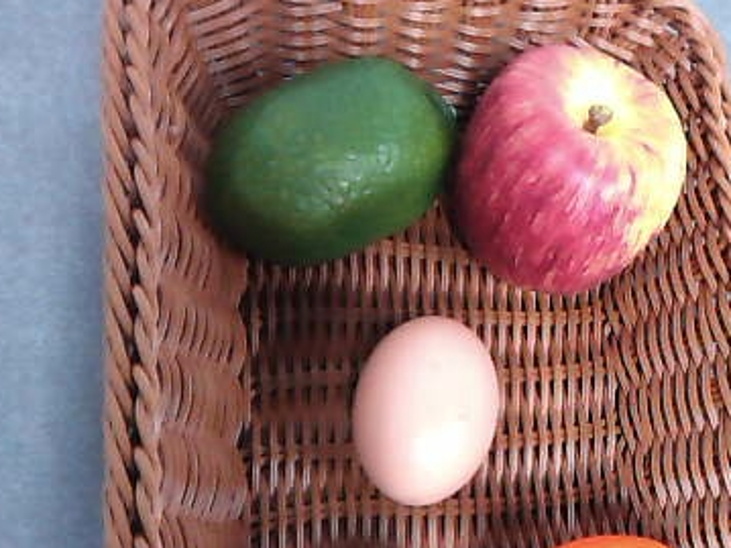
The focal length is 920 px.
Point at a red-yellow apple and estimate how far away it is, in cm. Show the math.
Location: (569, 176)
Endpoints: (512, 282), (622, 63)
Apparent size = sqrt((622 - 512)^2 + (282 - 63)^2) = 245 px
Actual size ≈ 7.6 cm
Distance from the camera = focal length * actual size / apparent size = 920 * 7.6 / 245 = 28.5 cm
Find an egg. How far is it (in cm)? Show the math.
Location: (428, 379)
Endpoints: (426, 316), (426, 504)
Apparent size = 504 - 316 = 188 px
Actual size ≈ 5.8 cm
Distance from the camera = focal length * actual size / apparent size = 920 * 5.8 / 188 = 28.4 cm
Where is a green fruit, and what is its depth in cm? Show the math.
Location: (332, 159)
Endpoints: (212, 217), (448, 106)
Apparent size = sqrt((448 - 212)^2 + (217 - 106)^2) = 261 px
Actual size ≈ 8.1 cm
Distance from the camera = focal length * actual size / apparent size = 920 * 8.1 / 261 = 28.6 cm
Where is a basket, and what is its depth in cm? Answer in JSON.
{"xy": [650, 414], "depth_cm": 31.6}
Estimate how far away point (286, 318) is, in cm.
30.2
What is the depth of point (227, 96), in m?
0.308
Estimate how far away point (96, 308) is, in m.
0.297
